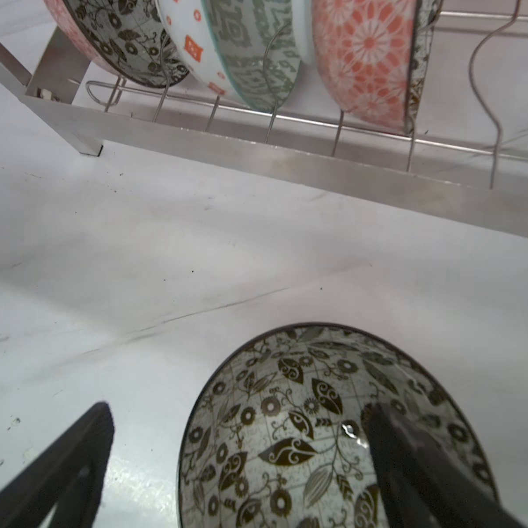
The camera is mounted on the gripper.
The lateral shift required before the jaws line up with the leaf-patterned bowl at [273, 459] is two centimetres to the right.
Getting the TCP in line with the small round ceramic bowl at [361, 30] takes five centimetres to the right and eleven centimetres up.
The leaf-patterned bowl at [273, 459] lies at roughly sixteen centimetres from the camera.
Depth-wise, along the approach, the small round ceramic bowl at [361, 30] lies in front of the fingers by seven centimetres.
